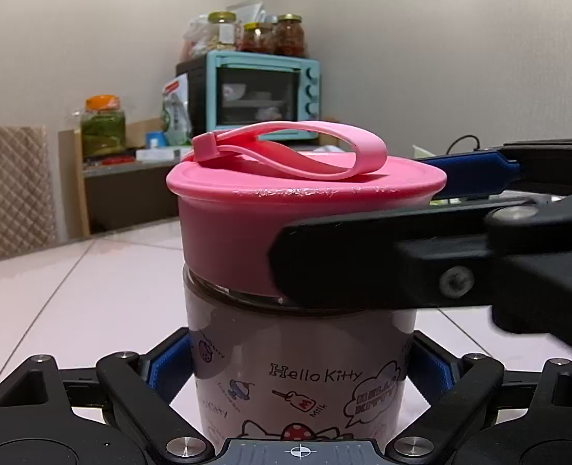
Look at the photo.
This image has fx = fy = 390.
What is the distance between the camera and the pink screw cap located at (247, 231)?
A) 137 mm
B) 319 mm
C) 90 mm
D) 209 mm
C
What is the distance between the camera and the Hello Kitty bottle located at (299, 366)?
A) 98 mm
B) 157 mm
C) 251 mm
A
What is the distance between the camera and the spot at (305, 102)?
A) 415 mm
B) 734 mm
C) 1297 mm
C
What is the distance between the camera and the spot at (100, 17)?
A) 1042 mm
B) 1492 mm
A
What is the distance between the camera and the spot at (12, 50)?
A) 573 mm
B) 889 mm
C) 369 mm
B
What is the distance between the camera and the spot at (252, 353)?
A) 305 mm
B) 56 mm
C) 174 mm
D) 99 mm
D
